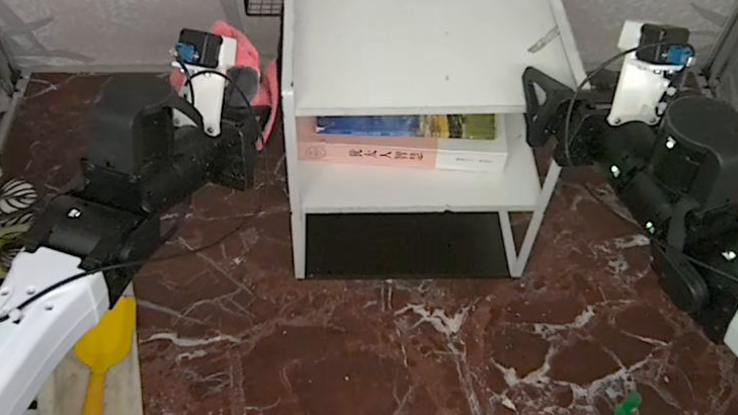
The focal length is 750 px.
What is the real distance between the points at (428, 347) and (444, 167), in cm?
23.3
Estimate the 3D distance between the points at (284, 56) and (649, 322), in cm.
59.6
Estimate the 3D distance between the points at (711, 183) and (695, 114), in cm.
5.4
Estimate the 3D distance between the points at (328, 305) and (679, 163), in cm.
52.8
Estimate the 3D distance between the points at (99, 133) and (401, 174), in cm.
40.8
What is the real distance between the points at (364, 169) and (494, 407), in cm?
32.1
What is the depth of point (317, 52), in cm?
77.3
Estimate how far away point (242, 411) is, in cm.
87.7
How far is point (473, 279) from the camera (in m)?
0.994
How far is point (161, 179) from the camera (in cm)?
62.7
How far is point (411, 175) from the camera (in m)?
0.875
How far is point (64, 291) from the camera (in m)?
0.511
